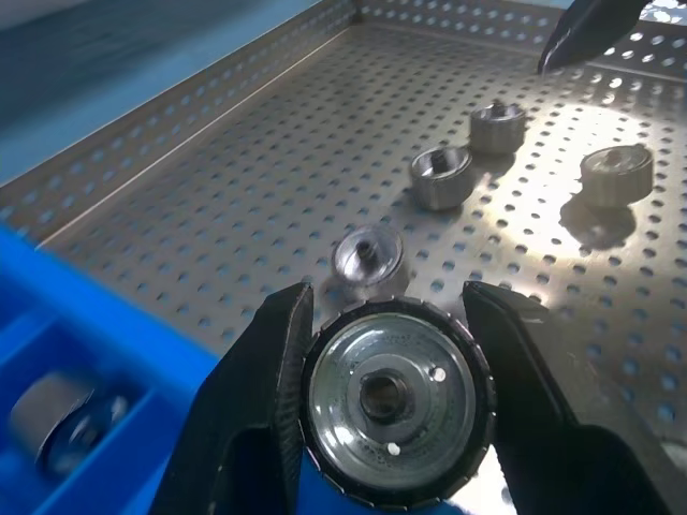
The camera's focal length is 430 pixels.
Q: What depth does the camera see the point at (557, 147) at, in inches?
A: about 11.0 inches
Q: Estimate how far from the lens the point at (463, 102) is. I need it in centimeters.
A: about 32.1 centimeters
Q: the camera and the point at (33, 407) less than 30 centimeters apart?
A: yes
